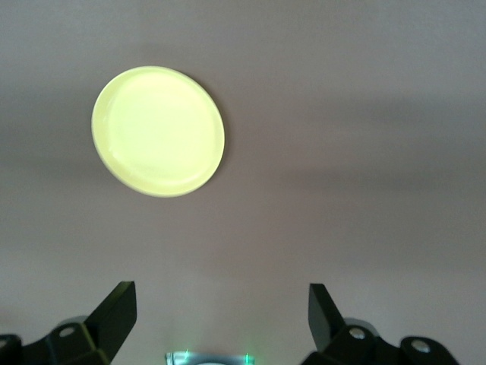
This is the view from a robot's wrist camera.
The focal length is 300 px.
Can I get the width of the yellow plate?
189 millimeters
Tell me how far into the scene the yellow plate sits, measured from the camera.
425 millimeters
